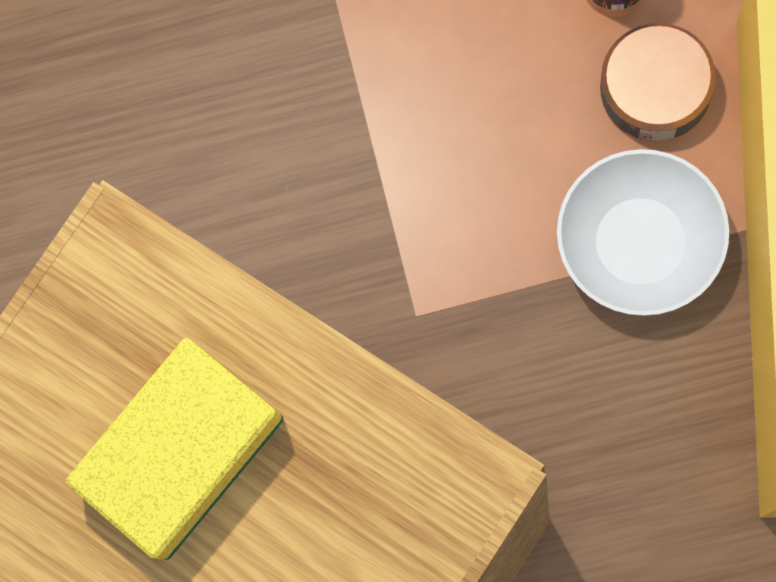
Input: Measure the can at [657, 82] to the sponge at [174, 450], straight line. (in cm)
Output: The distance separating the can at [657, 82] and the sponge at [174, 450] is roughly 57.0 centimeters.
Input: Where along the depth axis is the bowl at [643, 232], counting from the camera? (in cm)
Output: The camera sees the bowl at [643, 232] at a depth of 122.0 centimeters.
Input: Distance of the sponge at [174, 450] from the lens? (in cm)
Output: In camera coordinates, the sponge at [174, 450] has a depth of 79.1 centimeters.
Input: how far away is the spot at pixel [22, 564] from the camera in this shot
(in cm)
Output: The scene depth at the spot at pixel [22, 564] is 81.6 centimeters.
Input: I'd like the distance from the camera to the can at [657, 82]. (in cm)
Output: The camera is separated from the can at [657, 82] by 121.0 centimeters.
